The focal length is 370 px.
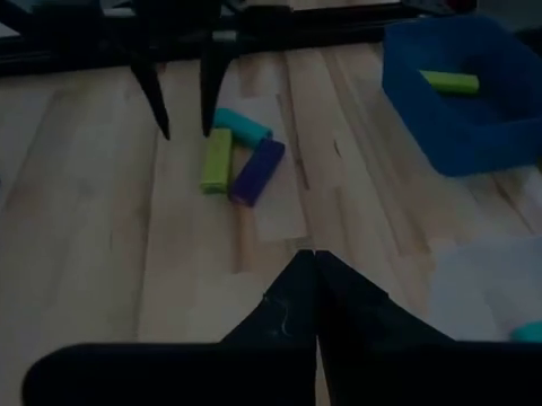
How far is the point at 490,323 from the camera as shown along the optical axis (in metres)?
0.250

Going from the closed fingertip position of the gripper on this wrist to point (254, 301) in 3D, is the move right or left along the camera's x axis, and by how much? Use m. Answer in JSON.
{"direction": "left", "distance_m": 0.025}

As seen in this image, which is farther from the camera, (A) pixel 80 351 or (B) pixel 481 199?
(B) pixel 481 199

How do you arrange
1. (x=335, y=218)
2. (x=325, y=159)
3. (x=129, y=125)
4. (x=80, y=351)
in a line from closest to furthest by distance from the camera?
(x=80, y=351) < (x=335, y=218) < (x=325, y=159) < (x=129, y=125)

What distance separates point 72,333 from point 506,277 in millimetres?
321

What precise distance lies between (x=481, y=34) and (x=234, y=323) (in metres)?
0.409

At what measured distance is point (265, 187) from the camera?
341 mm

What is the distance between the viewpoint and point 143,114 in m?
0.418

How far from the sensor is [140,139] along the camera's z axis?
391mm

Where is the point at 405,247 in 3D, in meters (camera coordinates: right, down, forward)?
(0.109, 0.036, 0.293)

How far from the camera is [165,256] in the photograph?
0.298 metres

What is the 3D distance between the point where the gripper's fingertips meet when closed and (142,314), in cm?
20.0

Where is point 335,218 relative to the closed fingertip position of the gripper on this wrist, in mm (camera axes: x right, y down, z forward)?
(43, -6, 206)

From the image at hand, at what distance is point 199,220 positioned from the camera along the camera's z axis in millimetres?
320

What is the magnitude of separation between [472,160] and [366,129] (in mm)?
111

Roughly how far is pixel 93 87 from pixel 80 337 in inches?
12.78

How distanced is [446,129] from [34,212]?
0.374 metres

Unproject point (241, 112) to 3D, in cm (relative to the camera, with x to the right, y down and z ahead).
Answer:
(-3.4, -10.3, 41.5)

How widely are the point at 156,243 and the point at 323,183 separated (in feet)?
0.516

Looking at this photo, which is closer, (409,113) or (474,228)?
(474,228)

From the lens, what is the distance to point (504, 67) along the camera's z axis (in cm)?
38.4

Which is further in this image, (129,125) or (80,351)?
(129,125)

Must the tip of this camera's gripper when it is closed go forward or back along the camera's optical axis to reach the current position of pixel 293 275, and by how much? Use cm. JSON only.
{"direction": "back", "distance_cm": 2.3}

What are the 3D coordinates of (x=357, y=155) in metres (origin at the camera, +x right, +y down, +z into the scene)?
(0.086, -0.048, 0.363)

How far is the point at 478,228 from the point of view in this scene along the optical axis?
0.988 ft

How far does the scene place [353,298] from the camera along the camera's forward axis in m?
0.073

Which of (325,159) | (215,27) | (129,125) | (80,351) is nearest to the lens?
(80,351)
